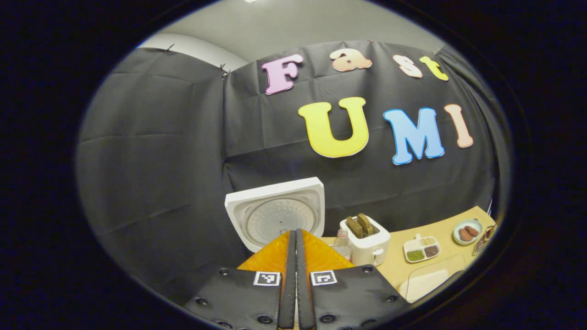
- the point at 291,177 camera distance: 80.3 cm
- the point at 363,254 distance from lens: 36.7 cm
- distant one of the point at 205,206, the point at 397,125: The point at 205,206
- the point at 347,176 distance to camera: 72.0 cm
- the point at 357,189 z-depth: 71.0 cm
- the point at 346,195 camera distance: 73.2 cm
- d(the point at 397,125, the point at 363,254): 69.7 cm
